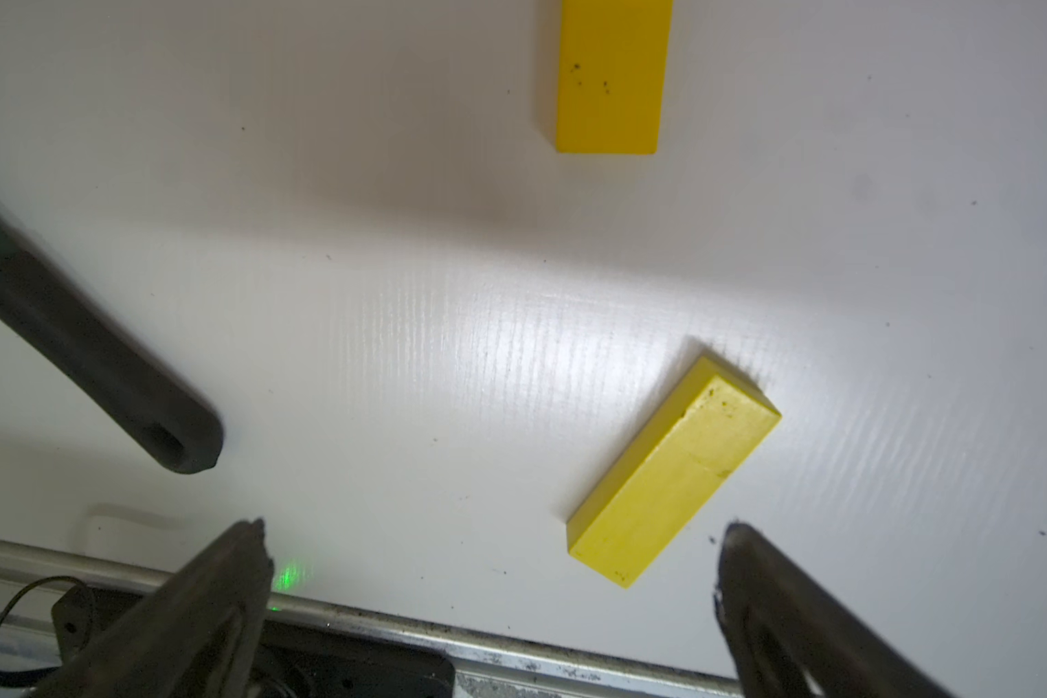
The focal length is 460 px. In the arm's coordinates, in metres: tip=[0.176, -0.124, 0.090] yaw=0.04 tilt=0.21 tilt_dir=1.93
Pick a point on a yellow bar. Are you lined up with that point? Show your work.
Yellow bar: at (715, 418)
Going straight down, the gripper lands at: (507, 366)
Gap right in the image ~ 0.072 m
Gap up in the image ~ -0.009 m
Image right, in the arm's axes = (cos(yaw), sin(yaw)) = (cos(0.04), sin(0.04)) = (0.999, 0.040)
Image up, in the arm's axes = (-sin(yaw), cos(yaw)) = (-0.040, 0.999)
Move = gap right * image right + gap up * image up = 0.072 * (0.999, 0.040) + (-0.009) * (-0.040, 0.999) = (0.072, -0.006) m
Goal = tip + move = (0.176, -0.124) + (0.072, -0.006) = (0.248, -0.130) m
Distance to move = sqrt(0.072**2 + (-0.006)**2) = 0.072 m
Lined up (within 0.02 m)? 0.072 >= 0.02, so no
